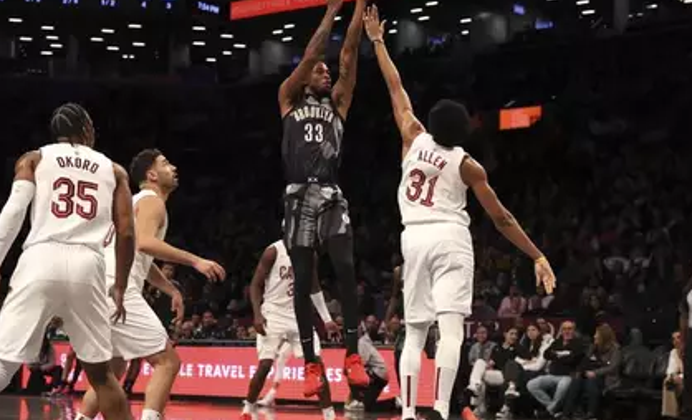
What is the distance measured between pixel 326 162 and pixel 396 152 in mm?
20185

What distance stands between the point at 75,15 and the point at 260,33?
4.87 m

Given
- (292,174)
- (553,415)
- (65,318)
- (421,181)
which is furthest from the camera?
(553,415)

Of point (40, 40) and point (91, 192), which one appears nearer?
point (91, 192)

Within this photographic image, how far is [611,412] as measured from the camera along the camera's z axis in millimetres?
16234

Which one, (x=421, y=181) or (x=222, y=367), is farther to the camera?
(x=222, y=367)

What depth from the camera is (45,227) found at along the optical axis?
6.24 meters

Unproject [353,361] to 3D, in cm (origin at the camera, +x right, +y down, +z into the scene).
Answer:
(5, 104, 919)

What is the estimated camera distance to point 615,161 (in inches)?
983

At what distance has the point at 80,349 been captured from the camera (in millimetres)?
6225

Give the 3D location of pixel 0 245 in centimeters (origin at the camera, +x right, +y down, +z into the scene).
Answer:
(-166, 17, 647)

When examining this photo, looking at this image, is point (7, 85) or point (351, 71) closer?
point (351, 71)

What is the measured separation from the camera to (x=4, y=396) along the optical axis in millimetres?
20347

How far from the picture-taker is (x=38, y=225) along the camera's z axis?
20.5ft

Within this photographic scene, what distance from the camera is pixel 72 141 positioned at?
21.1 feet

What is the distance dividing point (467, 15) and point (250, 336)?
14.1 m

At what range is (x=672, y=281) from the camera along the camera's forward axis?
19.7m

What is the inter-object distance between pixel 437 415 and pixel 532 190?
61.2 ft

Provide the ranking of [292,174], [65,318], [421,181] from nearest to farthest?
[65,318] → [421,181] → [292,174]

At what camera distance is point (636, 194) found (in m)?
23.5

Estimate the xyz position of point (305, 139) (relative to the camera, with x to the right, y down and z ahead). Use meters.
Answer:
(-0.29, -0.50, 9.39)

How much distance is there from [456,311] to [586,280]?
528 inches

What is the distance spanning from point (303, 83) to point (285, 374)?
9075 millimetres
